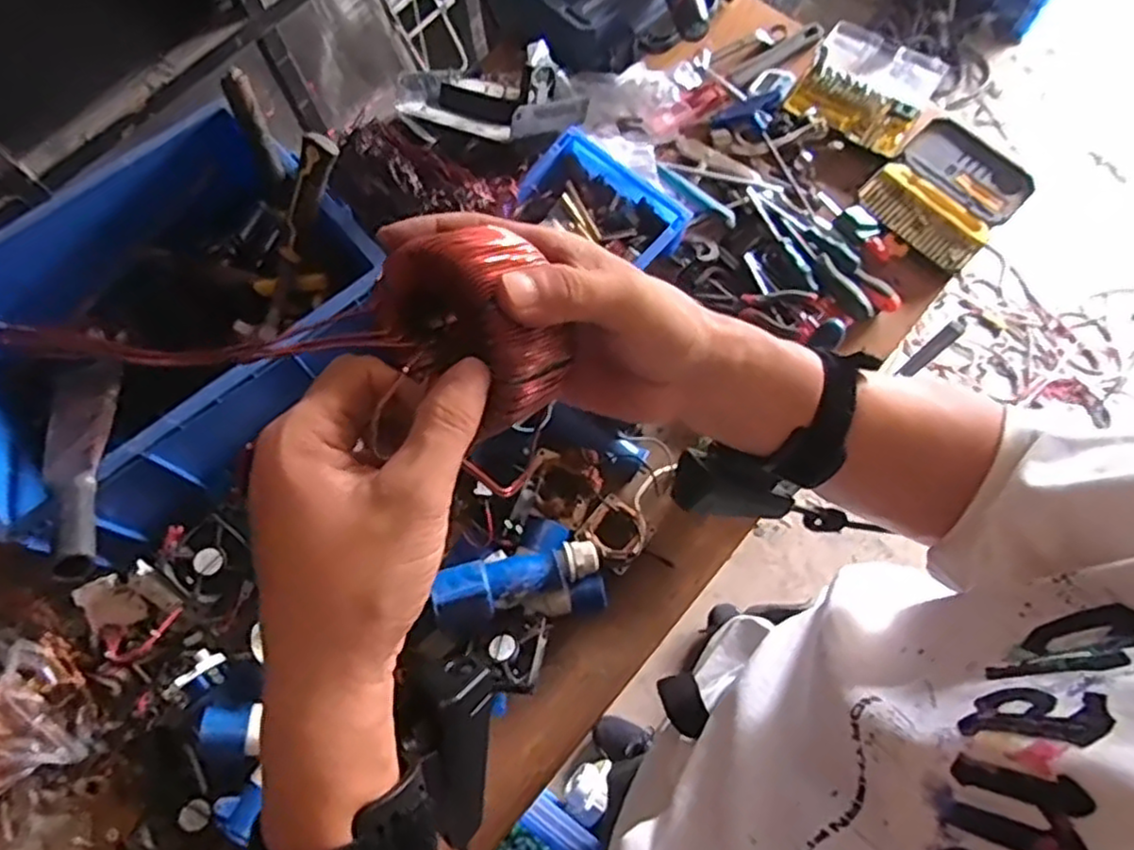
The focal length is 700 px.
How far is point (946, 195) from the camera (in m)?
1.033
